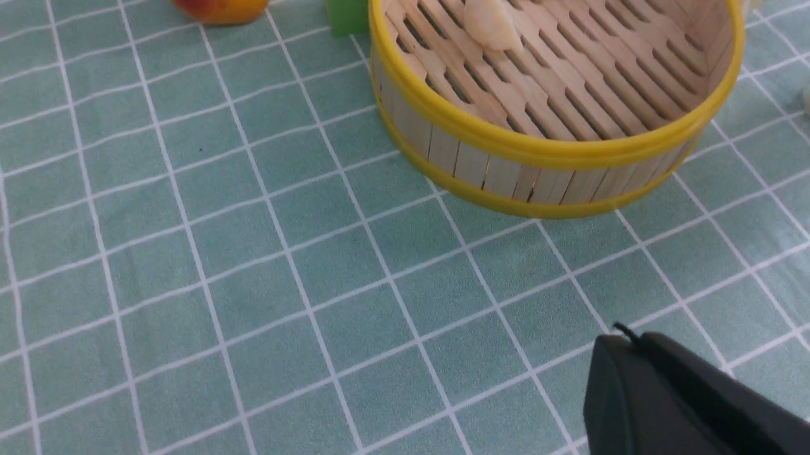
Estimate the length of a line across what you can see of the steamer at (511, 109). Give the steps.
True size ≈ 19.4 cm
Edge pixels: (380, 109), (719, 109)
Apparent size = 719 - 380 = 339 px
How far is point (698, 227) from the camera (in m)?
0.35
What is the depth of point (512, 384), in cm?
29.9
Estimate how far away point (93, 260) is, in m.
0.33
